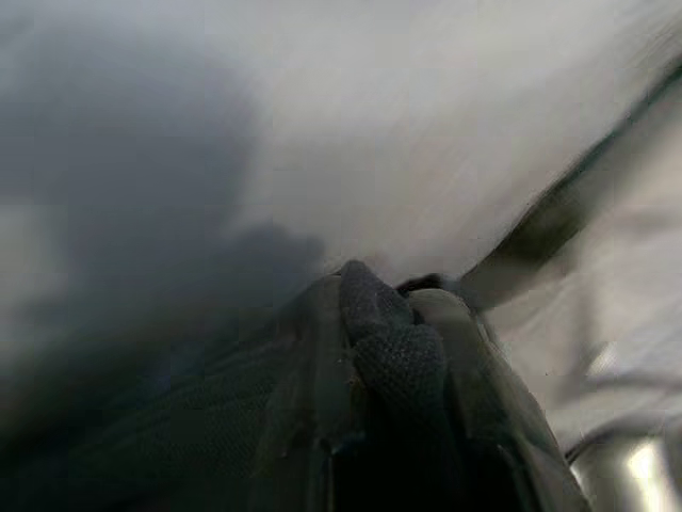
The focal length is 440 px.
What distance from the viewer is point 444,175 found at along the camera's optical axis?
0.609ft

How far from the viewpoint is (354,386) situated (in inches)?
2.51

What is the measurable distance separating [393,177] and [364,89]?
1.79 inches

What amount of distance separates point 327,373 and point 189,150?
7.1 cm

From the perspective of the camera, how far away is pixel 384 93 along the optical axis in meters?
0.129

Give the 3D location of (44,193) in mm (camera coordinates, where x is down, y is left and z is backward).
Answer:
(-13, 68, -97)

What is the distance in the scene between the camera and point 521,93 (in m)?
0.170

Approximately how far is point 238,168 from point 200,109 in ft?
0.071

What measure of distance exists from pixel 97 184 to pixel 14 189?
0.016 meters

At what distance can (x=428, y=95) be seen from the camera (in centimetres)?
13.9

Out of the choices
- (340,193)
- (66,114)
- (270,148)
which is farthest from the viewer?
(340,193)

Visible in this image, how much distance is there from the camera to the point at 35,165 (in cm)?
9.1

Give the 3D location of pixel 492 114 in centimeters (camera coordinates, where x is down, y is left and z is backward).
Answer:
(-5.4, -5.7, -16.8)

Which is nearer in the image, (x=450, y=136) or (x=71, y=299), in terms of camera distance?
(x=71, y=299)

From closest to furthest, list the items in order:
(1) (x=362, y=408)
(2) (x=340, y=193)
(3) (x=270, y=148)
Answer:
(1) (x=362, y=408) → (3) (x=270, y=148) → (2) (x=340, y=193)

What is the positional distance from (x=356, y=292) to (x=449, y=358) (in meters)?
0.028

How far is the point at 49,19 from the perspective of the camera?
0.075 metres

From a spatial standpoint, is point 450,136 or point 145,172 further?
point 450,136

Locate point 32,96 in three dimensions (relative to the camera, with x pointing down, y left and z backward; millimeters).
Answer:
(-29, 59, -81)

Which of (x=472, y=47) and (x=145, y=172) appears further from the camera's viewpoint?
(x=472, y=47)

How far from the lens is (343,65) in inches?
4.53

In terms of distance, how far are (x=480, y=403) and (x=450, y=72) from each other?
0.362 feet

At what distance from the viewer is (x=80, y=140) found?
92mm
